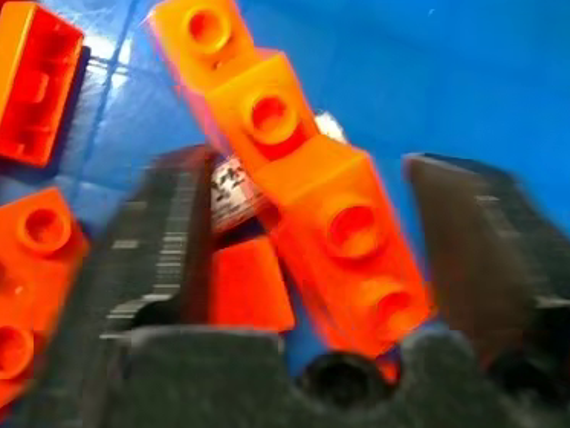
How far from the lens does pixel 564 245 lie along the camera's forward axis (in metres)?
0.078

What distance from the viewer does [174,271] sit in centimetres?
7.6

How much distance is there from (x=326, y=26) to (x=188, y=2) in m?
0.043

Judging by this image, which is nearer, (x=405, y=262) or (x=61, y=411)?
(x=61, y=411)

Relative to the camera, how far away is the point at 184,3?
0.340ft

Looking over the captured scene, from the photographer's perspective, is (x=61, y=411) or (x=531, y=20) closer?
(x=61, y=411)

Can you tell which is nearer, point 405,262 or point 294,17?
point 405,262

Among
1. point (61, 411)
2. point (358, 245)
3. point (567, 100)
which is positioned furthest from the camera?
point (567, 100)

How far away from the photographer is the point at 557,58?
5.84 inches

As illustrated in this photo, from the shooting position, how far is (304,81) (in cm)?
13.5

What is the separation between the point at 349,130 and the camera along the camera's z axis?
0.135 metres

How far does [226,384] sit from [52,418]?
2.0cm

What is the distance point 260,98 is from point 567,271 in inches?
1.93

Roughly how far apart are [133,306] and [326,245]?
0.029 meters

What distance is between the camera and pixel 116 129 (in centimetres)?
12.4

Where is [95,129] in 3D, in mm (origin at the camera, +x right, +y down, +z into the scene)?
(-39, -18, 123)

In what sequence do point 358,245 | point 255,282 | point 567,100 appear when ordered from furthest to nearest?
point 567,100 → point 255,282 → point 358,245

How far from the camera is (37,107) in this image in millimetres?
114

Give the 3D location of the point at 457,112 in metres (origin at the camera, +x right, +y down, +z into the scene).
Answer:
(0.041, -0.024, 0.141)

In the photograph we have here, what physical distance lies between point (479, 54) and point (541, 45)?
18 mm

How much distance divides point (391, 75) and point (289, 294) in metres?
0.056

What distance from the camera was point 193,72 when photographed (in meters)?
0.106

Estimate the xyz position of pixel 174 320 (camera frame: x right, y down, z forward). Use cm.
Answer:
(-1.3, 1.2, 7.2)
